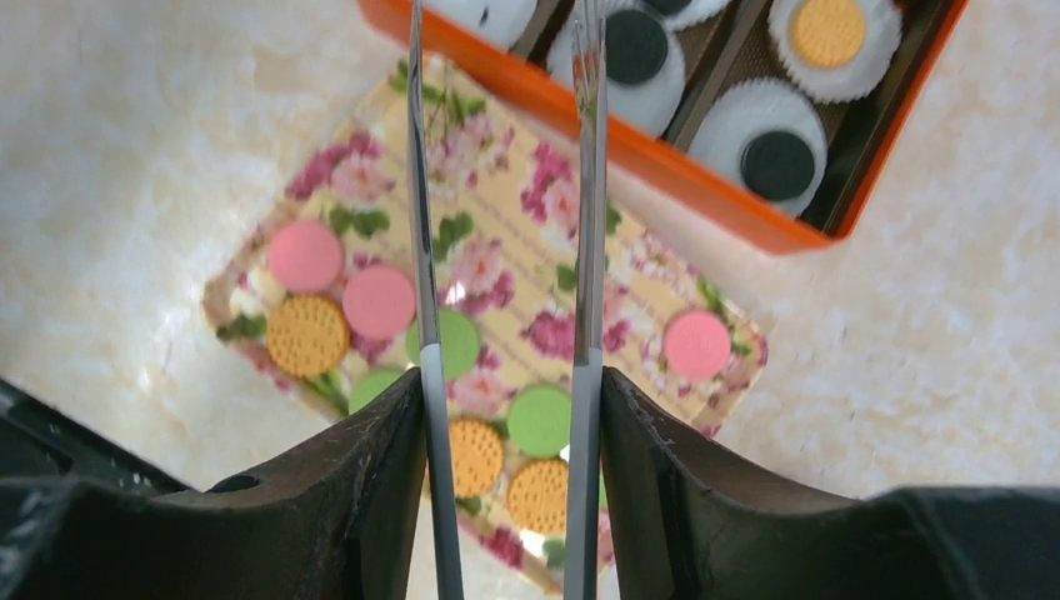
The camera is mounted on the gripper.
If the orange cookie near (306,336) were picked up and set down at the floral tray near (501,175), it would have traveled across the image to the right.
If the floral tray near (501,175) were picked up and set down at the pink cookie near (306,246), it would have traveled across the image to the left.
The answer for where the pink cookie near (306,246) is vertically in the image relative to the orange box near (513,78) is down.
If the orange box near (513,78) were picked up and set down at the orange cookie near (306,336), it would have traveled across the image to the left.
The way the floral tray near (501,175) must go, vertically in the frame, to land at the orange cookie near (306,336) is down.
